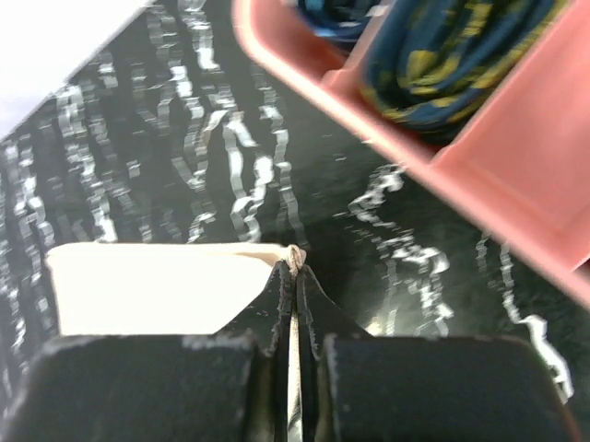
Which one is less deep in the scene, the point at (498, 302) or the point at (300, 236)? -> The point at (498, 302)
What's the distance between the point at (560, 201) and the point at (248, 396) (meters)? -> 0.196 m
How far from the camera would you say the point at (344, 296) is (meters)? -> 0.253 m
Depth reading at the point at (178, 66) (meters)? -> 0.312 m
Is the point at (304, 109) nearer to the camera than the point at (560, 201), or the other way round? -> The point at (560, 201)
Could you tell me how far apart the point at (344, 296) and the point at (300, 236) really are (meters)? -> 0.053 m
how far apart the point at (304, 109) and the point at (498, 302)
I need it in meters. -> 0.174 m
